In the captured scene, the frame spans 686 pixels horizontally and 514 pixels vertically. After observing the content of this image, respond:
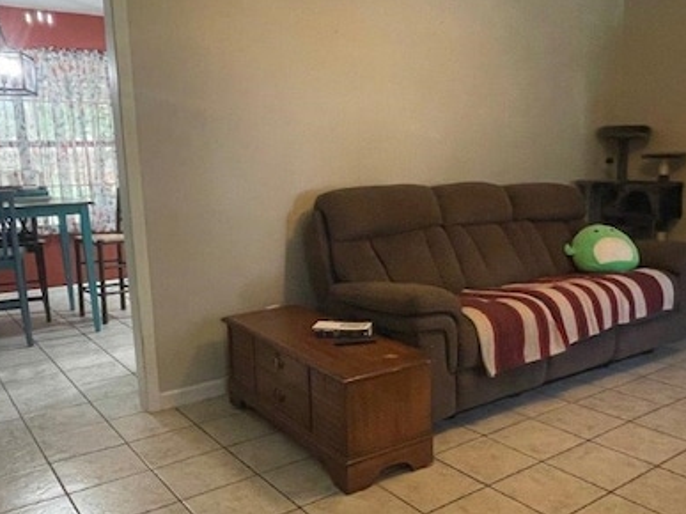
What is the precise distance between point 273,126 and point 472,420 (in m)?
1.71

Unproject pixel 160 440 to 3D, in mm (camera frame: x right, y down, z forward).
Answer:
(-771, 780, 2703)

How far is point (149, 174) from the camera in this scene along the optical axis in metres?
2.90

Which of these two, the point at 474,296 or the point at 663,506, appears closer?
the point at 663,506

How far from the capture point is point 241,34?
3074mm

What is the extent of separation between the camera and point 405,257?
330 centimetres

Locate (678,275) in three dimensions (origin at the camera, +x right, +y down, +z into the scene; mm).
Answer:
(1917, 108, 3553)

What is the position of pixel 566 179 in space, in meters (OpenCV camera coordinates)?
(1.64, -0.56, 4.63)

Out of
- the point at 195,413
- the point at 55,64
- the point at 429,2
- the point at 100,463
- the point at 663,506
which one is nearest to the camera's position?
the point at 663,506

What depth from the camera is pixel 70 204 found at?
14.3 feet

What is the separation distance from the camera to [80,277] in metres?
4.89

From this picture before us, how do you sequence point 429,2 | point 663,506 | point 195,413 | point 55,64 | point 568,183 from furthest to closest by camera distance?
1. point 55,64
2. point 568,183
3. point 429,2
4. point 195,413
5. point 663,506

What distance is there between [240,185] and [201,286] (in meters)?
0.52

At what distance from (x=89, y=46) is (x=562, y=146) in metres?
4.15

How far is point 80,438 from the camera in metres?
2.74

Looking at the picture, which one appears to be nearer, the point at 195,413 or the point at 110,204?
the point at 195,413

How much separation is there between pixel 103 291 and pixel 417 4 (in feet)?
9.67

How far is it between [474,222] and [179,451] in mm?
2026

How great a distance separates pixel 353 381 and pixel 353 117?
1.77 m

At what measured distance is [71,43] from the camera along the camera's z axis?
5.76 metres

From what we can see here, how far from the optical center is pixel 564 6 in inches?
172

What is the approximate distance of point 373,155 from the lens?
3588mm

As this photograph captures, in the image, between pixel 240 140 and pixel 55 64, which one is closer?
pixel 240 140
